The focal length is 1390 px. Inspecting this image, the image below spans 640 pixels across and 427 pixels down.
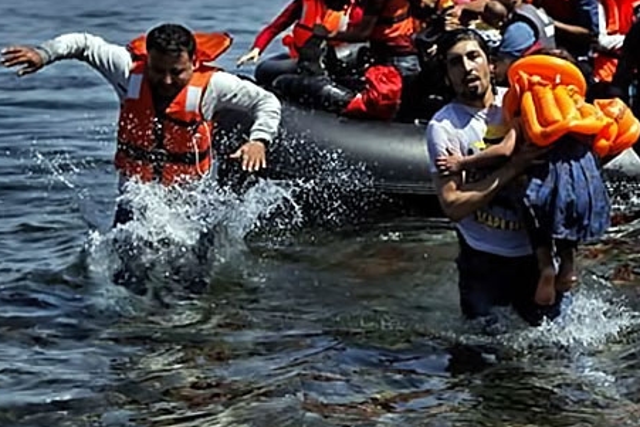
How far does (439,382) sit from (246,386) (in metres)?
0.91

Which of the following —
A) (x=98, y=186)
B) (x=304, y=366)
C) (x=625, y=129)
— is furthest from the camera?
(x=98, y=186)

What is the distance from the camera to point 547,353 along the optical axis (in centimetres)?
649

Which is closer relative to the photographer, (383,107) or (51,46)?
(51,46)

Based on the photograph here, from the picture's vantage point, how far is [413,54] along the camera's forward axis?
10.1 metres

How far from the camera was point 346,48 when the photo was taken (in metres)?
11.8

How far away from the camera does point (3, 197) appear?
1213cm

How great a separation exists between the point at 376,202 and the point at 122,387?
3503 mm

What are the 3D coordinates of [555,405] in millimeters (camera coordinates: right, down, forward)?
(1028, 836, 6069)

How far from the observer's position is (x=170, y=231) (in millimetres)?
7771

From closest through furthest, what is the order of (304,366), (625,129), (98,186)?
(625,129) → (304,366) → (98,186)

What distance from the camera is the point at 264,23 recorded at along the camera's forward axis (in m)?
35.2

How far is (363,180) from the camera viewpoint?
9636 mm

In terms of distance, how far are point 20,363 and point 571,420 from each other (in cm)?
289

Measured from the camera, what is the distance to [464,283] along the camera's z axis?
6174 mm

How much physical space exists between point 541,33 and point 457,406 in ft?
8.93

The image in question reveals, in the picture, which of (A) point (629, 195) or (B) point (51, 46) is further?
(A) point (629, 195)

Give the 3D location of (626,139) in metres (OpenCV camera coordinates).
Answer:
(1.29, -0.31, 5.80)

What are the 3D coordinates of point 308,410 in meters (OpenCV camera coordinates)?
(-0.05, 0.87, 6.18)

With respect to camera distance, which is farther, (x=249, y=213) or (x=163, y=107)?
(x=249, y=213)

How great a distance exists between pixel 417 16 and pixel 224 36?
2366 mm

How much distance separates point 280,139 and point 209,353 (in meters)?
2.92

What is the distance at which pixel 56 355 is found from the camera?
726 cm
